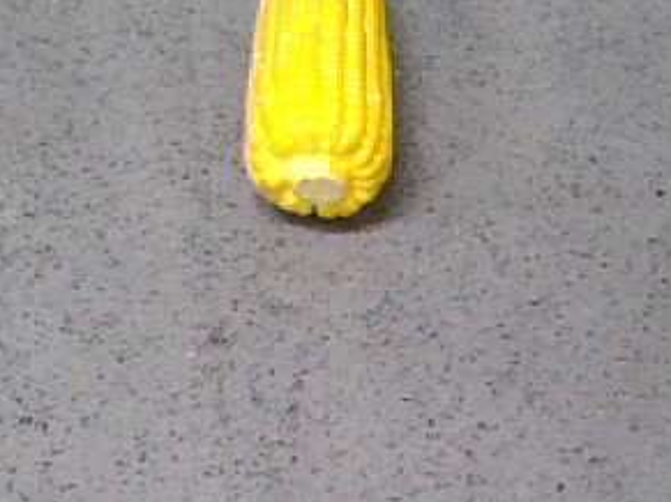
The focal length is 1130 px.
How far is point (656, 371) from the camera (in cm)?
35.6
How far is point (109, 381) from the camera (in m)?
0.35
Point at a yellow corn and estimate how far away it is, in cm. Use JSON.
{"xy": [321, 104], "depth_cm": 37.6}
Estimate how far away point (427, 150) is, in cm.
42.4
